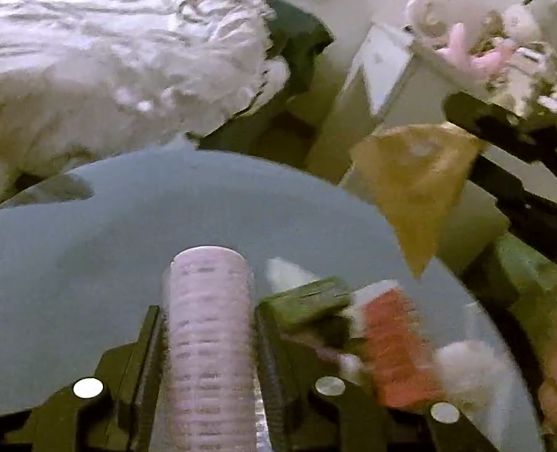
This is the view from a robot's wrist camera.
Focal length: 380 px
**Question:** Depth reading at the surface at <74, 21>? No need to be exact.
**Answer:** The camera sees the surface at <74, 21> at a depth of 732 millimetres.

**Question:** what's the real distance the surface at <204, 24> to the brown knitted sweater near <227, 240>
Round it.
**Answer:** I can't spot any brown knitted sweater.

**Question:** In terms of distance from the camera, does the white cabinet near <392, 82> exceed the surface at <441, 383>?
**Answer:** Yes

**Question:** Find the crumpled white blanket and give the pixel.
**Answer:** <2, 57>

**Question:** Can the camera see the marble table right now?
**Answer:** No

